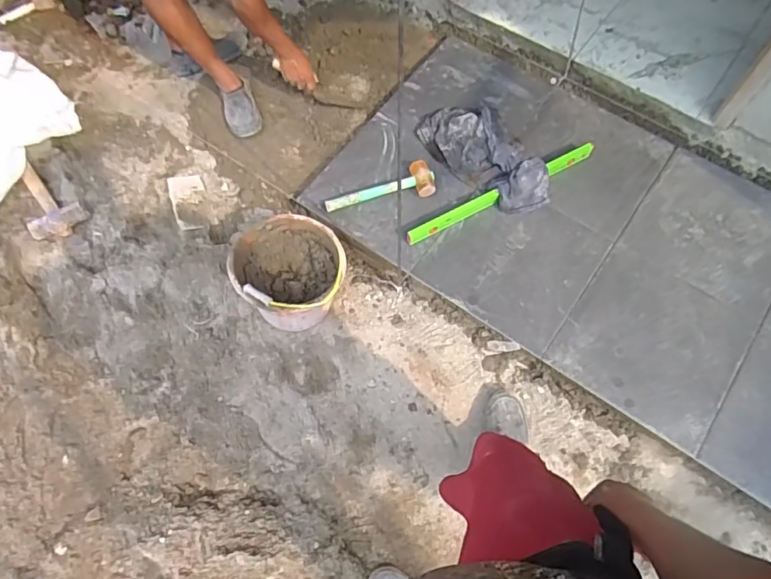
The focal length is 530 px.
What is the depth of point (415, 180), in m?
1.512
